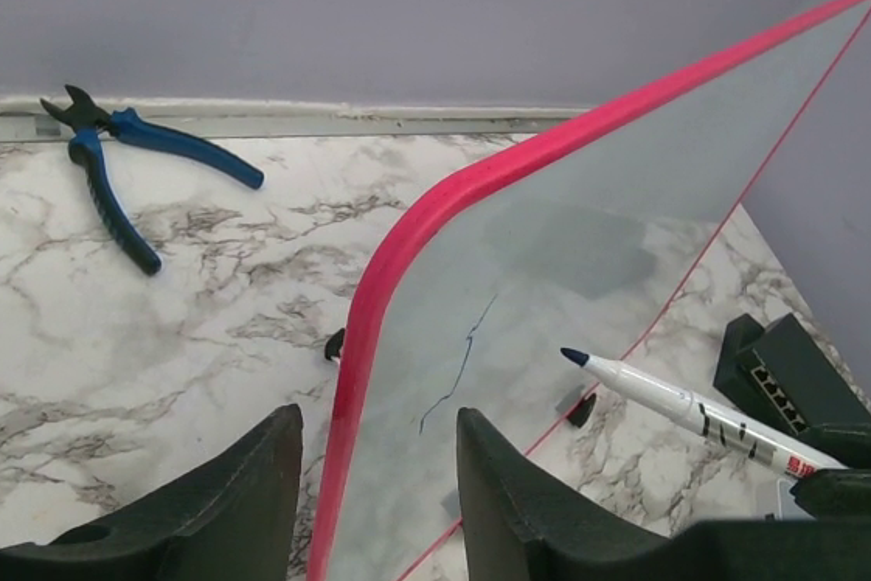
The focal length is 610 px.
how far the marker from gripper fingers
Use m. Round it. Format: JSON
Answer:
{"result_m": 0.08}
